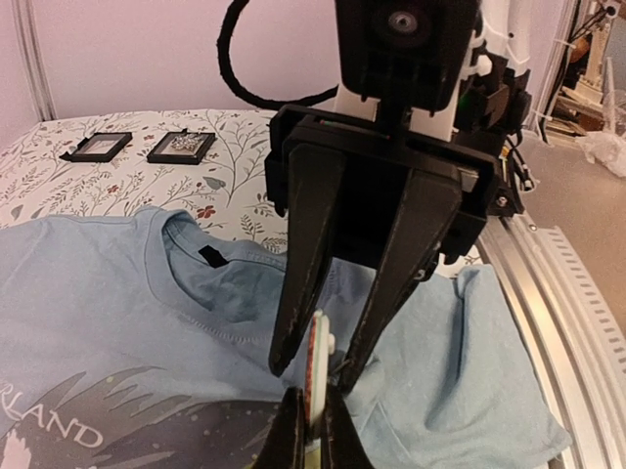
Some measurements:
[request] what is the distance from camera to the surface at x=487, y=166 minus the distance to the brooch at pixel x=318, y=366
Report lengths in metres. Round it.
[reply] 0.04 m
[request] Which is further into the scene, the surface at x=424, y=150 or the surface at x=313, y=376?
[reply] the surface at x=424, y=150
[request] What is the depth value of the surface at x=52, y=241? Report lengths in metres. Round it.
[reply] 0.25 m
[request] Which has the lower depth value, the surface at x=170, y=345 or the surface at x=91, y=231?
[reply] the surface at x=170, y=345
[request] Range to the surface at x=435, y=404? Report lengths in metres. Round it.
[reply] 0.17 m
